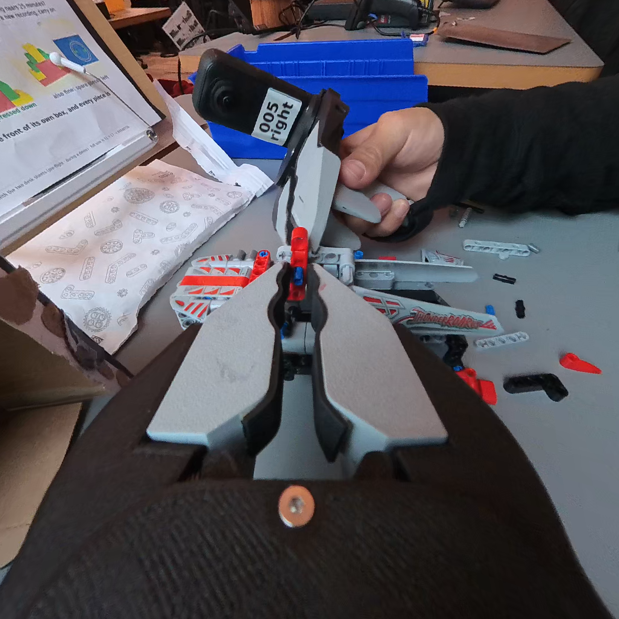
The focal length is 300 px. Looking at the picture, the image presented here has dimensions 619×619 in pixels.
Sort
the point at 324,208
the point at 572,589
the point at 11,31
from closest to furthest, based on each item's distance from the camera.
the point at 572,589 < the point at 324,208 < the point at 11,31

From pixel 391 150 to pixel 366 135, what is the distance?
0.88 inches

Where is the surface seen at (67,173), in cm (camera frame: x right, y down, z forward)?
(-20.7, -11.8, 24.6)

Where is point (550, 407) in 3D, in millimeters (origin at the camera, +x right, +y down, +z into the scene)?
(148, 59, 196)

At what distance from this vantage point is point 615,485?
0.170 metres

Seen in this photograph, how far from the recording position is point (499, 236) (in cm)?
30.3

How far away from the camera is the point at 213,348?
0.086m

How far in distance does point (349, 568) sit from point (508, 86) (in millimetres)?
648

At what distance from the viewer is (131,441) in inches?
2.49

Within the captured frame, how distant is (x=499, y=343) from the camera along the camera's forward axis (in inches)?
8.83

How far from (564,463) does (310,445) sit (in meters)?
0.140

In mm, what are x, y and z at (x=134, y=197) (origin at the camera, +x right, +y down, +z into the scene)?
(-188, -121, 311)

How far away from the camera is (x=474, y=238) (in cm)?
30.1

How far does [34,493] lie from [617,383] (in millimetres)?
354

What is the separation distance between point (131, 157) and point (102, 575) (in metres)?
0.342

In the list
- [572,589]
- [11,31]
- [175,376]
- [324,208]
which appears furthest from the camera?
[11,31]

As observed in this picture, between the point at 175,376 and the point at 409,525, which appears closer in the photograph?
the point at 409,525

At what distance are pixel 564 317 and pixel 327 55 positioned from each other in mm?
508

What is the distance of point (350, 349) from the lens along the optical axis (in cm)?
8.7

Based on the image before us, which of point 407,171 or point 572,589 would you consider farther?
point 407,171

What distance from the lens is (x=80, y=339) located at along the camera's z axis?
0.146 meters

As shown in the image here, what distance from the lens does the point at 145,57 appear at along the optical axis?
11.043 ft
